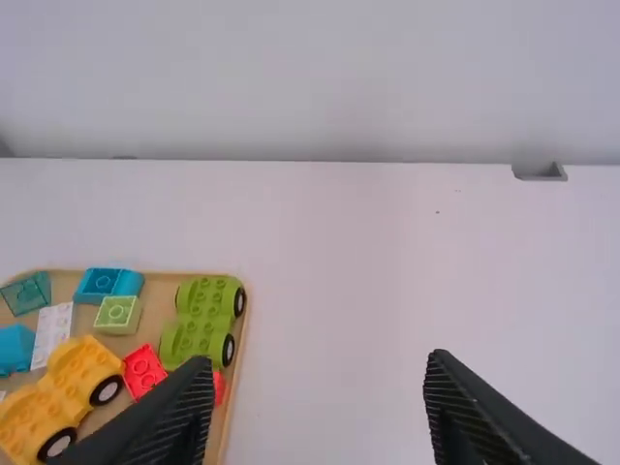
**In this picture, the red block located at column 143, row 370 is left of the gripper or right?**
Looks like left.

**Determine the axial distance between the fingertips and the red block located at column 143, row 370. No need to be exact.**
Estimated 0.17 m.

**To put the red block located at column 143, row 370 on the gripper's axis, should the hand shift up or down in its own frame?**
It's down.

